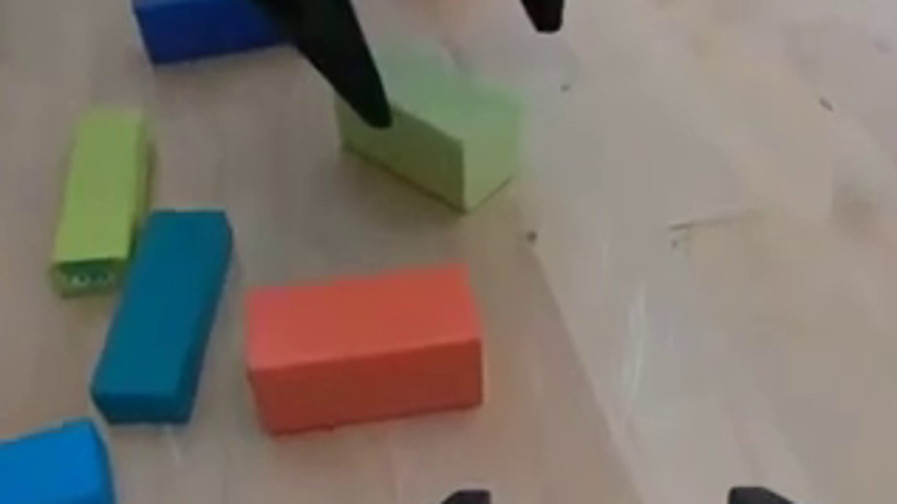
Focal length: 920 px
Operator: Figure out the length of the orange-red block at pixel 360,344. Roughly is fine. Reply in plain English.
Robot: The object referred to as the orange-red block at pixel 360,344 is roughly 6 cm long.
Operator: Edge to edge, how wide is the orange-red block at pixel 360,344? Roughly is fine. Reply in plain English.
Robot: The span of the orange-red block at pixel 360,344 from edge to edge is 4 cm.
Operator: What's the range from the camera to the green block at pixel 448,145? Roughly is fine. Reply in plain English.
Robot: Relative to the camera, the green block at pixel 448,145 sits at a depth of 29 cm.
